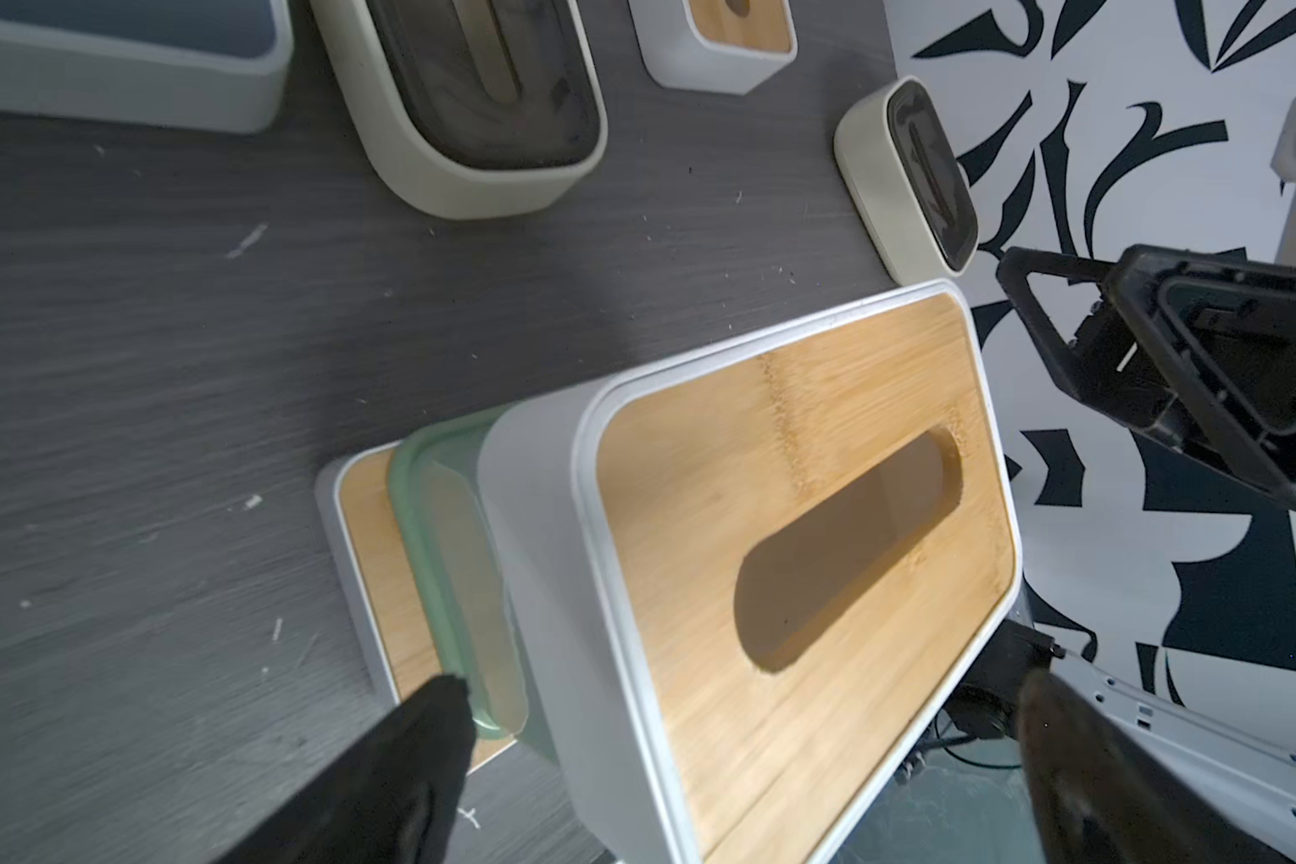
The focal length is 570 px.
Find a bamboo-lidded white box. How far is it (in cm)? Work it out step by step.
Pixel: (753, 515)
Opposite edges: (706, 348), (851, 827)
Apparent span = sqrt((851 - 706)**2 + (827 - 348)**2) = 500 px
Real span ~ 12.2 cm
Depth = focal length * real span / apparent span = 570 * 12.2 / 500 = 13.9 cm
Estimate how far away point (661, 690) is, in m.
0.12
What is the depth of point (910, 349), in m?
0.20
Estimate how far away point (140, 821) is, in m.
0.23
